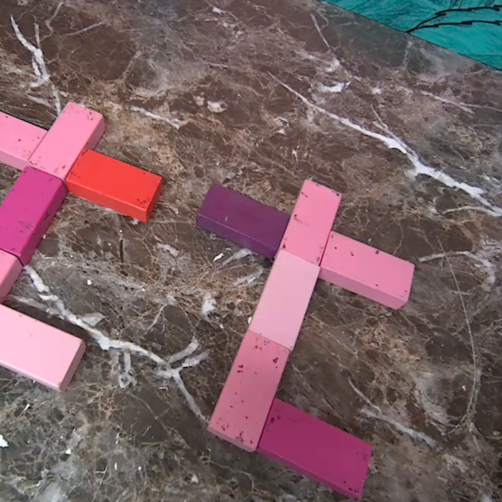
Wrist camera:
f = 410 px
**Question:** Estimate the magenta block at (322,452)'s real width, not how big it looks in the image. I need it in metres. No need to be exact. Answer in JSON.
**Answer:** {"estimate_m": 0.03}

